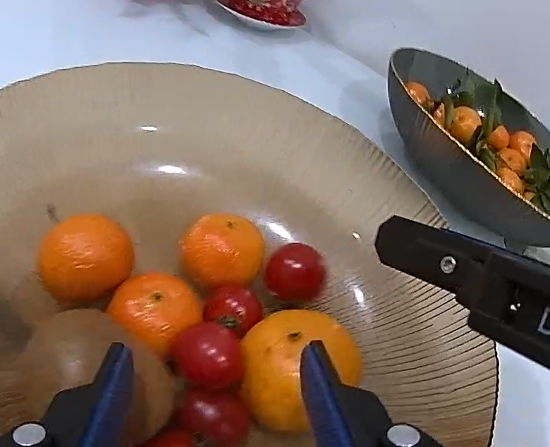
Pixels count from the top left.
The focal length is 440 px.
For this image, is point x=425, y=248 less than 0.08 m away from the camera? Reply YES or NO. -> NO
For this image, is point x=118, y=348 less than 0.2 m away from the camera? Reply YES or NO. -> YES
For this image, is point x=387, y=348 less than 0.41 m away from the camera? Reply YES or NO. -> YES
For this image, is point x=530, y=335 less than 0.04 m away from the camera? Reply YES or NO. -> NO
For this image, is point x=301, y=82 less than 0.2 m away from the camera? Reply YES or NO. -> NO
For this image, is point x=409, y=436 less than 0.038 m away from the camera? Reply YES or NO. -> NO
